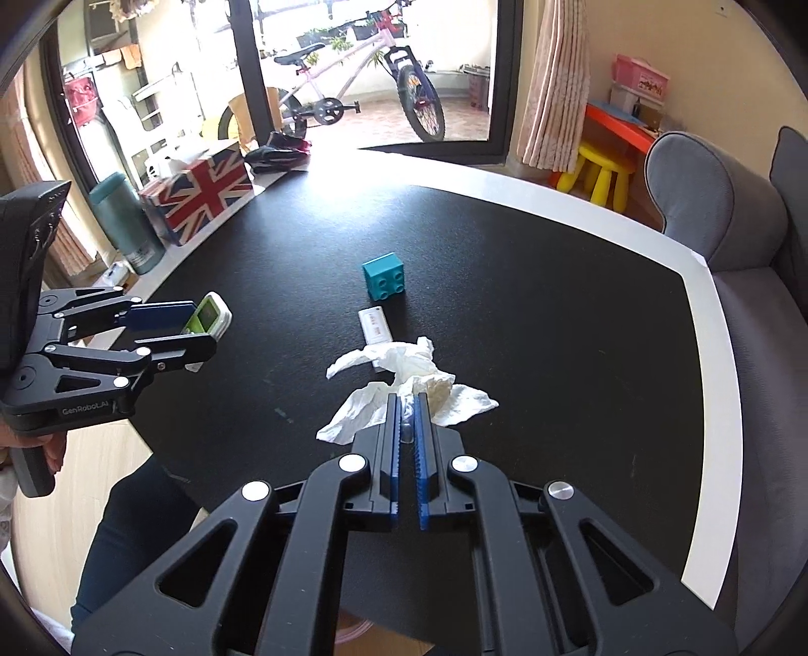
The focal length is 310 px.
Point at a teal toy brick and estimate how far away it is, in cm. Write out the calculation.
Location: (383, 272)
Edge pixels: (378, 257), (391, 295)
Size in pixels = sqrt((391 - 378)^2 + (295 - 257)^2) = 40 px
Physical size: about 3.6 cm
Distance = focal length * physical size / size in pixels = 310 * 3.6 / 40 = 27.9 cm
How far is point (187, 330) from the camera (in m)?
0.175
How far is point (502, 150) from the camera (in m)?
1.294
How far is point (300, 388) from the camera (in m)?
0.230
